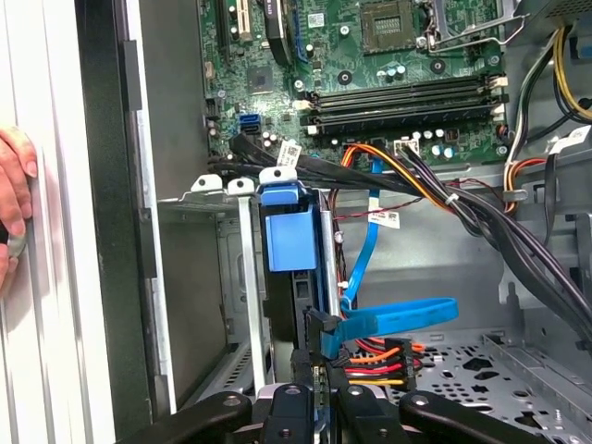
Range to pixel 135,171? 6.4 inches
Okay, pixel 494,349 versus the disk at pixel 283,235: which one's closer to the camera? the disk at pixel 283,235
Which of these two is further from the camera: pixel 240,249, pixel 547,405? pixel 240,249
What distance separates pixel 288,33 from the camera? 10.2 inches
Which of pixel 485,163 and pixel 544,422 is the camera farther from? pixel 485,163
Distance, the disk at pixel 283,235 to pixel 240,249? 6.5 inches
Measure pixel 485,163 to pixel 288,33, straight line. 7.3 inches
